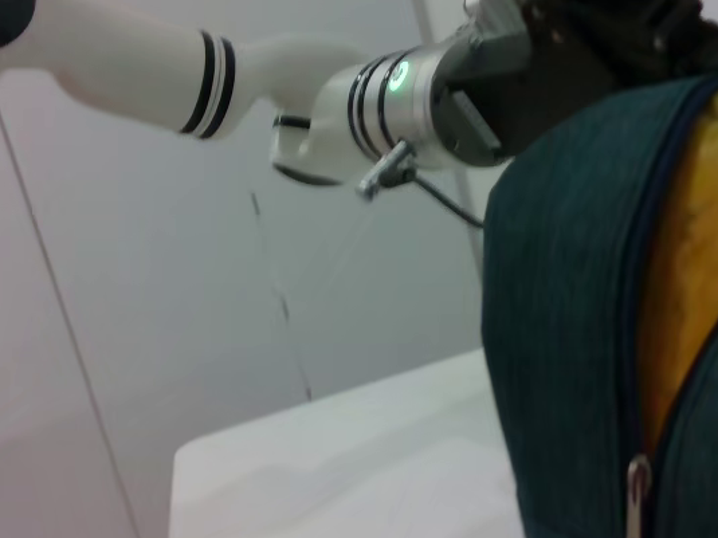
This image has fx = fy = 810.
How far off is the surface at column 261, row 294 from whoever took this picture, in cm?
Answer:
Looks like 142.0cm.
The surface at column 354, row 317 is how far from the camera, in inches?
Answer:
Around 56.7in.
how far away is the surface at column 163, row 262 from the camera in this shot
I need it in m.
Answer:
That's 1.396m.
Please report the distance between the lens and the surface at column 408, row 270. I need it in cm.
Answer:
Maybe 143.4cm.
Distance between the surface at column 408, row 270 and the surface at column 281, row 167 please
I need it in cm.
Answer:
About 94.7cm, straight-line.
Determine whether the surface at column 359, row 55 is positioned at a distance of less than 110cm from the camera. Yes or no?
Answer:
yes
